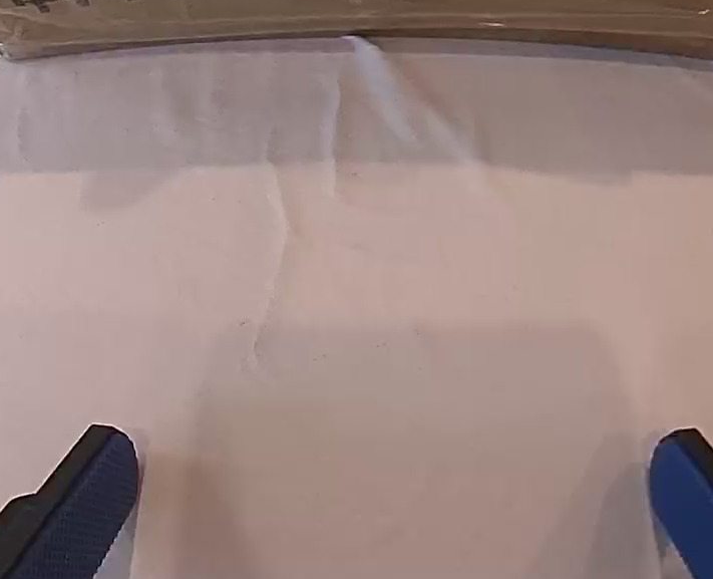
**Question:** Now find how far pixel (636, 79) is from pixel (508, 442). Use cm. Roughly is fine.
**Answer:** 13cm

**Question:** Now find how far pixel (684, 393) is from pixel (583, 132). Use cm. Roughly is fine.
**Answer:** 8cm

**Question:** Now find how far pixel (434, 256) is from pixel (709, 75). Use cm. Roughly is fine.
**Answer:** 13cm

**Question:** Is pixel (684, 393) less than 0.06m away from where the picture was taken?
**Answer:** No

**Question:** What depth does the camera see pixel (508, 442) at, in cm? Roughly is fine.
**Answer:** 13cm

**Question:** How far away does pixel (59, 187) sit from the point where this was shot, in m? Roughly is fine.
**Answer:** 0.17m

